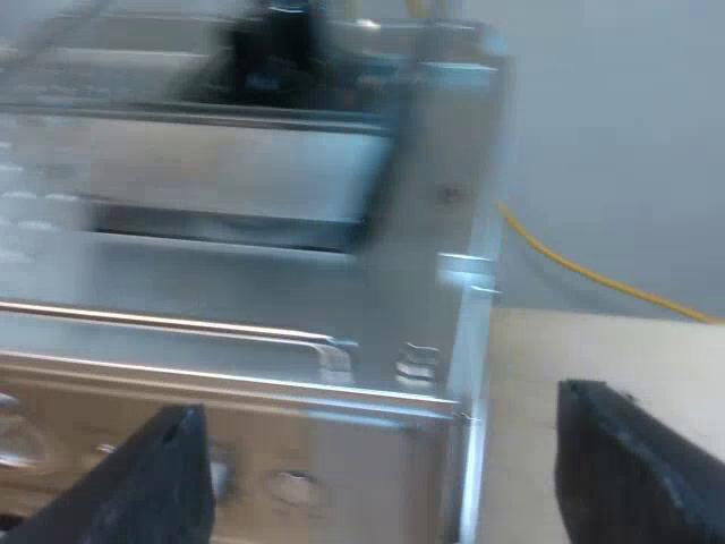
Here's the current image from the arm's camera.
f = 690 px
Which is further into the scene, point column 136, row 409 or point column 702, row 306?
Point column 702, row 306.
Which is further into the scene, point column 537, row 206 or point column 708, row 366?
Point column 537, row 206.
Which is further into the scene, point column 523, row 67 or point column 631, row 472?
Point column 523, row 67.
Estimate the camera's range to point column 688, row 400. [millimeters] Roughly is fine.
588mm.
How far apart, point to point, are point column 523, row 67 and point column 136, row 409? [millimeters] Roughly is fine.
884mm.
